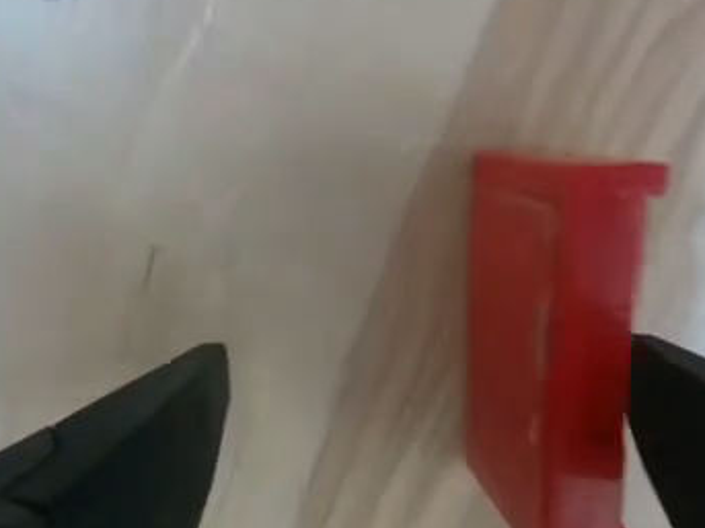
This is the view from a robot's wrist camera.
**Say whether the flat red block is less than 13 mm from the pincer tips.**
No

